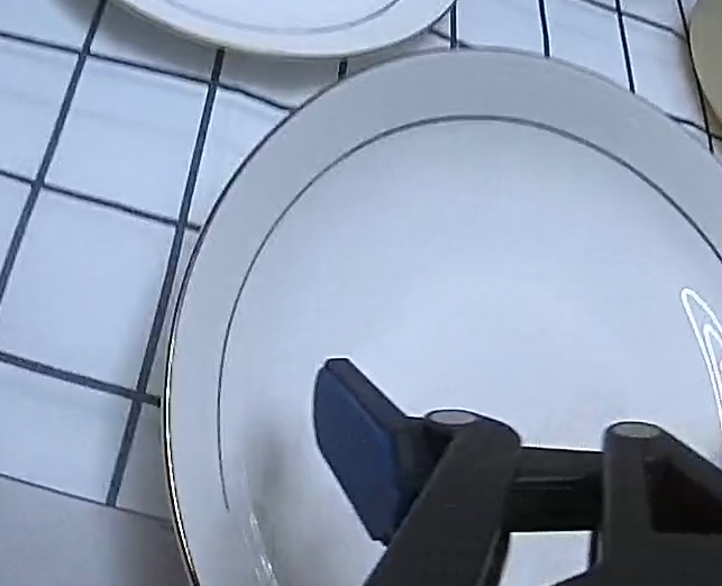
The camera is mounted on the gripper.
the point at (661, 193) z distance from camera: 250 mm.
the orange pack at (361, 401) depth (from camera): Not in this picture.
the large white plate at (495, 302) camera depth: 227 mm.
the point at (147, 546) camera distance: 176 mm.
